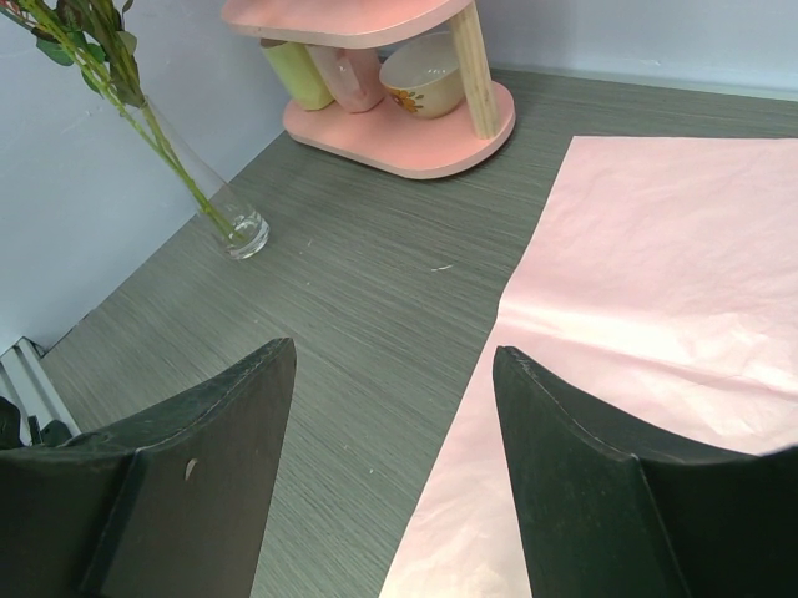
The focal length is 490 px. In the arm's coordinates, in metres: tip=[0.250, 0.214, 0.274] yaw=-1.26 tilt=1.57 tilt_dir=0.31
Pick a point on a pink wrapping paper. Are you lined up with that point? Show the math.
Pink wrapping paper: at (652, 289)
Where the gripper would land if lowered vertically: (520, 548)
Offset right in the image ≈ 0.141 m
Offset up in the image ≈ 0.188 m
Image right, in the arm's axes = (cos(yaw), sin(yaw)) = (cos(-1.26), sin(-1.26)) = (0.306, -0.952)
Image up, in the arm's axes = (-sin(yaw), cos(yaw)) = (0.952, 0.306)
Move = offset right × image right + offset up × image up = 0.141 × (0.306, -0.952) + 0.188 × (0.952, 0.306) = (0.222, -0.077) m
Goal = tip + move = (0.250, 0.214) + (0.222, -0.077) = (0.472, 0.137) m
Distance to move = √(0.222² + (-0.077)²) = 0.235 m
Lined up (within 0.02 m)? 0.235 ≥ 0.02, so no
